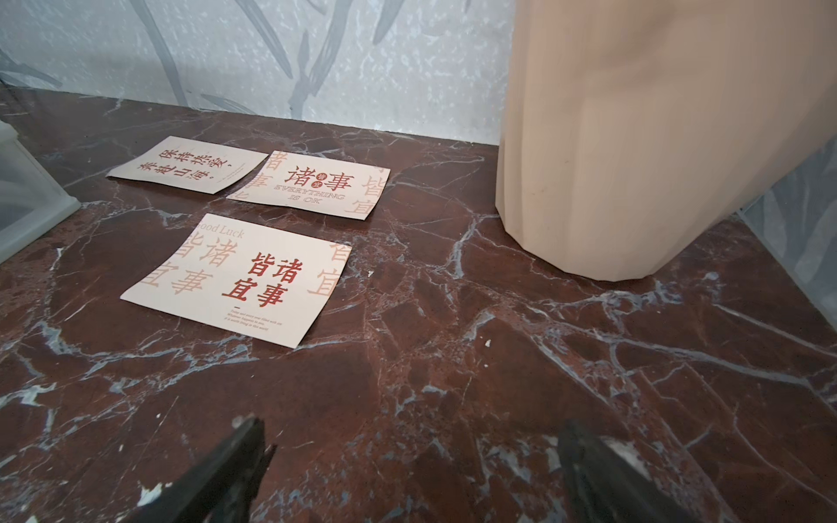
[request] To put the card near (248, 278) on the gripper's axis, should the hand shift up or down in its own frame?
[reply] down
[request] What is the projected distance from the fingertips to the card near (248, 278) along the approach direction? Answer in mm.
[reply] roughly 141 mm
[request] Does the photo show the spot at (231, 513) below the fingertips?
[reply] yes
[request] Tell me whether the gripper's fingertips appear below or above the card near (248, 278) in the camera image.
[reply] below
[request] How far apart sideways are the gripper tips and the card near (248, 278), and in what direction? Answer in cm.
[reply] 13.0 cm to the left
